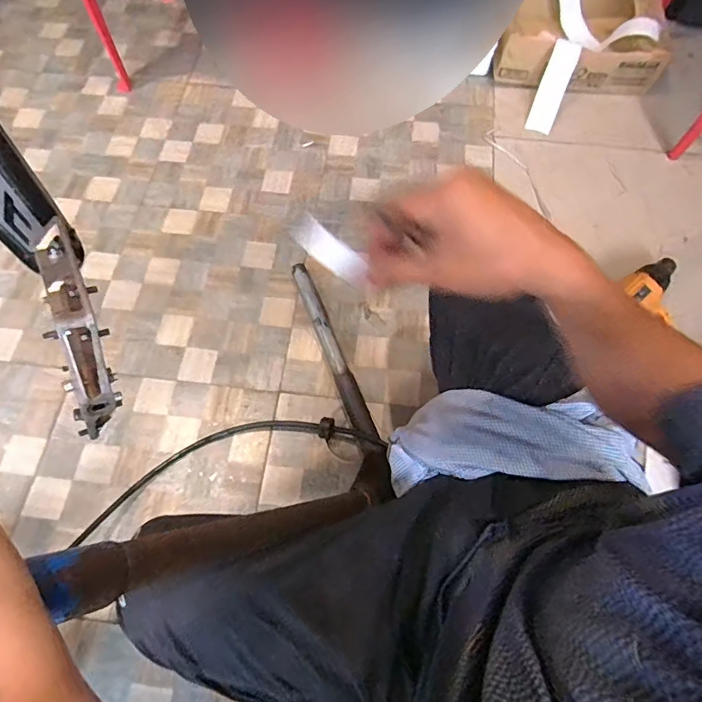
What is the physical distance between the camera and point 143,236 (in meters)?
1.058

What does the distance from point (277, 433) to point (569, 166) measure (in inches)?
34.29

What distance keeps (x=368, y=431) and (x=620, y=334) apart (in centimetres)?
56.8

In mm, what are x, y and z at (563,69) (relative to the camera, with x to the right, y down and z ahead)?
(495, -659, 1068)

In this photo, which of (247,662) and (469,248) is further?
(247,662)

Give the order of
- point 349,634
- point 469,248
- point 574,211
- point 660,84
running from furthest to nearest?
point 660,84, point 574,211, point 349,634, point 469,248

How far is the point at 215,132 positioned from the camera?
1.149 metres

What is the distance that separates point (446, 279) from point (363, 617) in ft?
1.184

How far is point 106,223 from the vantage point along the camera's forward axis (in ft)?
3.476

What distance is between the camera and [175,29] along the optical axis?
128.3 cm

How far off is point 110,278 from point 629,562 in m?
1.008

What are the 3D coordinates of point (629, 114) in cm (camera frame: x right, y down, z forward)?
(69.6, -59.0, 114.3)

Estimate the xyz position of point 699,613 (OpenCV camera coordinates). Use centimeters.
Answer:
(14.4, 10.8, 20.1)

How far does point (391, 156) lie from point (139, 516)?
92.8 cm

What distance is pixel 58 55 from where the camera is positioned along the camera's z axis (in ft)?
4.149

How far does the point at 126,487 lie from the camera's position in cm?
86.1

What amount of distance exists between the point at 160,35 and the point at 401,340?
109.6 cm

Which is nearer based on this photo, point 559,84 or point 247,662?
point 247,662

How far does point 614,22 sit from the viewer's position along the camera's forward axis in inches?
45.38

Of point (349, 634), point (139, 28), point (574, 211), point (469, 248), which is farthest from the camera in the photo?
point (139, 28)

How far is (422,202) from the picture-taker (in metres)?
0.284

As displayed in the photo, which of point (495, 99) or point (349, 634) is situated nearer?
point (349, 634)

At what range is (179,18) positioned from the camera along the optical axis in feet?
4.245
